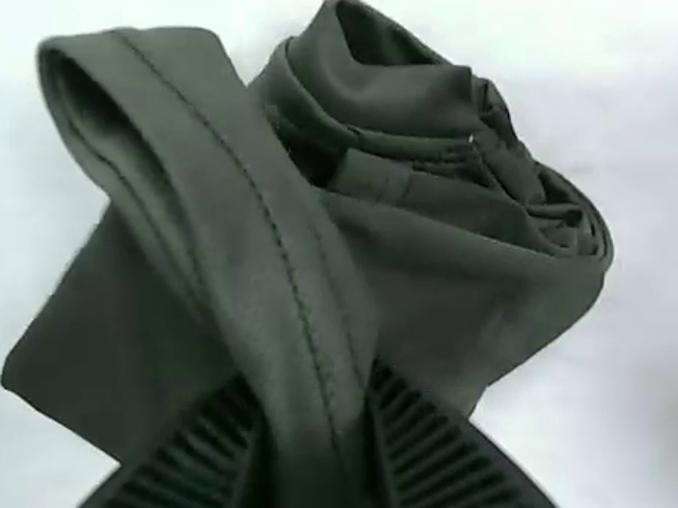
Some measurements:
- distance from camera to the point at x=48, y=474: 25 centimeters
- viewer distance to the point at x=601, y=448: 21 centimeters
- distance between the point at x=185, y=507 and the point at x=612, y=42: 16 centimeters
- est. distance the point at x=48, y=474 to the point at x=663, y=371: 21 centimeters
